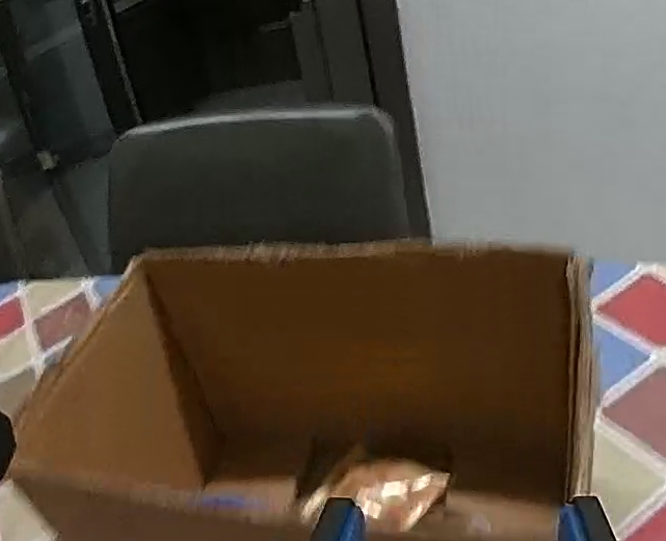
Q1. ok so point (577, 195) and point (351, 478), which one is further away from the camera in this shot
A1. point (577, 195)

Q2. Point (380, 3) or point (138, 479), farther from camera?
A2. point (380, 3)

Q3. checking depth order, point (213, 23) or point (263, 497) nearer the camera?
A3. point (263, 497)

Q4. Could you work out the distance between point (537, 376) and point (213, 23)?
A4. 3392 mm

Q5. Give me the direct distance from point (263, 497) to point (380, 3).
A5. 1020 mm

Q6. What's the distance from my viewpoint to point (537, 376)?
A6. 301 mm

